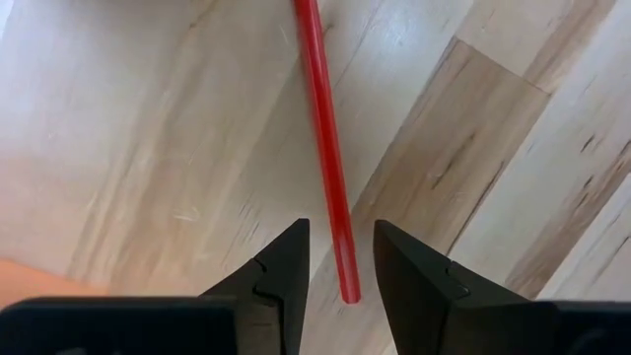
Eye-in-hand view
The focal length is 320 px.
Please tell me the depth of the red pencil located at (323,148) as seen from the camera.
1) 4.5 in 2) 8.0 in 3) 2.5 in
1
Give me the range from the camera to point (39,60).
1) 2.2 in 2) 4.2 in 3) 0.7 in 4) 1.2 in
2
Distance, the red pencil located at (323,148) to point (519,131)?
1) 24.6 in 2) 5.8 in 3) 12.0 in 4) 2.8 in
4
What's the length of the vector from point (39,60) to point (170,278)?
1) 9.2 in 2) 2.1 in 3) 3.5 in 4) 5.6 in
3
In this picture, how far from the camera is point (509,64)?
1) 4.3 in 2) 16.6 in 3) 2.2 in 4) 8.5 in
1
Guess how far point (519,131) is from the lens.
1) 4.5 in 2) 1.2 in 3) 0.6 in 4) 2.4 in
1
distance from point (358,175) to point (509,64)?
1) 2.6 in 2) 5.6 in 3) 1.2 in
1
